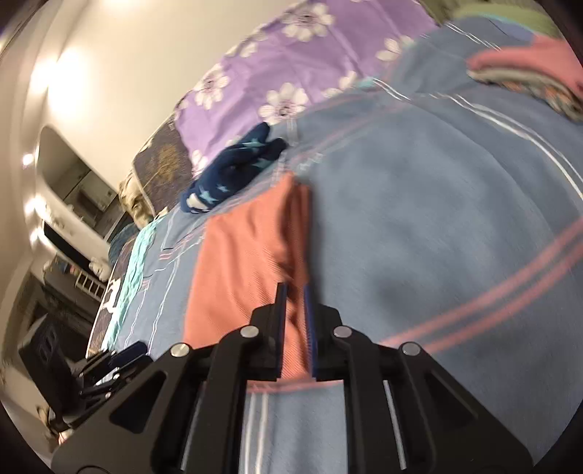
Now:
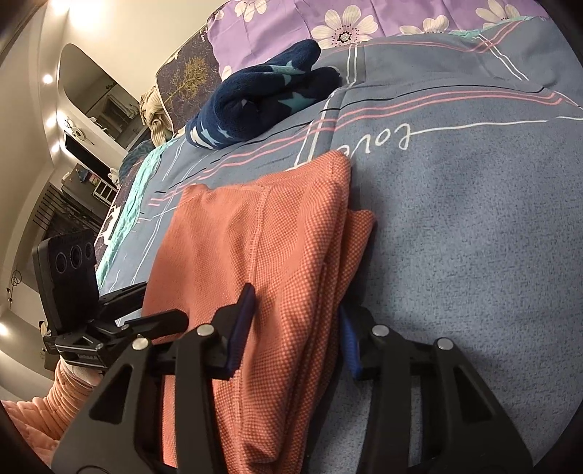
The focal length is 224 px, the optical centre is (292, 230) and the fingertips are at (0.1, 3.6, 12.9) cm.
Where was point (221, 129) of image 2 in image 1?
[221, 186]
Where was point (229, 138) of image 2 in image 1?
[225, 192]
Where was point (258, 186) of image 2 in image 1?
[260, 199]
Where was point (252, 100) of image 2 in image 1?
[236, 167]
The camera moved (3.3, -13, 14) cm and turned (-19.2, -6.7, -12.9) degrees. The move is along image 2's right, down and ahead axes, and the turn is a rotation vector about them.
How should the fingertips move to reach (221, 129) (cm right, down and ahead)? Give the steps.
In image 1: (221, 186)
Lens distortion: noticeable, but triangulation still works here
Without the rotation = (221, 186) rotated by (19.2, 6.7, 12.9) degrees = (263, 88)
Shift in x = 263 - 221 = 42 px
Pixels from centre = 263 - 292 = -29 px
Depth = (focal length · move right - pixels from centre · move ahead) / shift = (224 · 3.3 - (-29) · 14) / 42 = (739.2 - (-406)) / 42 = 1145.2 / 42 = 27.3 cm
Right of the camera ≈ -9.7 cm
Down from the camera ≈ -13.8 cm
From the fingertips = (right, down, depth) - fingertips = (-9.7, -13.8, 27.3) - (0.1, 3.6, 12.9) = (-9.8, -17.4, 14.4) cm
Between the fingers? no
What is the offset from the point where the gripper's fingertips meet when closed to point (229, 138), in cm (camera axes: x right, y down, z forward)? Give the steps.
In image 1: (225, 192)
Lens distortion: too large to triangulate
Estimated depth ≈ 29.3 cm
Right of the camera ≈ -9.1 cm
Down from the camera ≈ -13.2 cm
From the fingertips = (right, down, depth) - fingertips = (-9.1, -13.2, 29.3) - (0.1, 3.6, 12.9) = (-9.2, -16.8, 16.4) cm
Between the fingers? no
